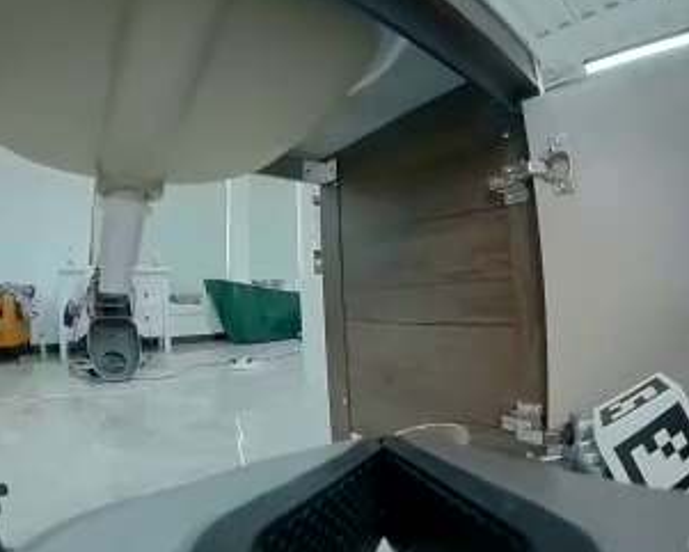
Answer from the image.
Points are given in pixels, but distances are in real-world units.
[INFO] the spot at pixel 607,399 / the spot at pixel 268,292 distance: 3483 mm
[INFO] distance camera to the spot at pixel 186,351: 3092 mm
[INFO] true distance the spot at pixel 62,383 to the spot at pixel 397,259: 2252 mm
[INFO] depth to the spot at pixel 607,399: 280 mm
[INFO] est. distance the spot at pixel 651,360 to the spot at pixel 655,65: 287 mm
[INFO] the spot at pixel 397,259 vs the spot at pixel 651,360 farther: The spot at pixel 397,259
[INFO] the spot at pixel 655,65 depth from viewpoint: 224 mm
